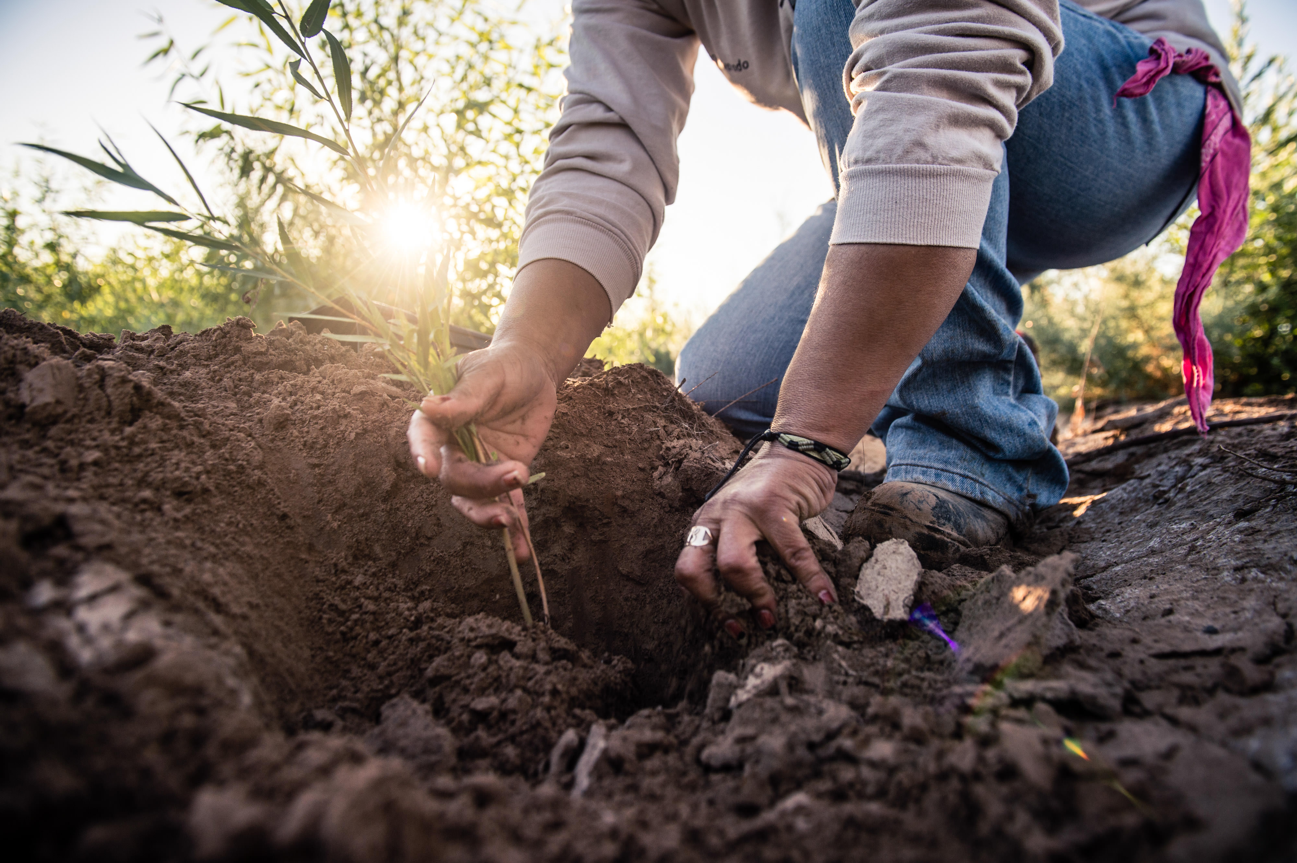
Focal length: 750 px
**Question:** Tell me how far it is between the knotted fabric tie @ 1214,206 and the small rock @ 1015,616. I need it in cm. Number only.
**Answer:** 51.6

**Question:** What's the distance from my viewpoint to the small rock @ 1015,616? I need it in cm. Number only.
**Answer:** 37.9

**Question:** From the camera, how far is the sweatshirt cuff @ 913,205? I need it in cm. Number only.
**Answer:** 45.0

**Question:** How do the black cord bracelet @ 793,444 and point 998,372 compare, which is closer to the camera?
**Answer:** black cord bracelet @ 793,444

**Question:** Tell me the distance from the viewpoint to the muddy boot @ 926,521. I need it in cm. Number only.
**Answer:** 56.1

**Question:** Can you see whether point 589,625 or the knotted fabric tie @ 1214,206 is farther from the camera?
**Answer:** knotted fabric tie @ 1214,206

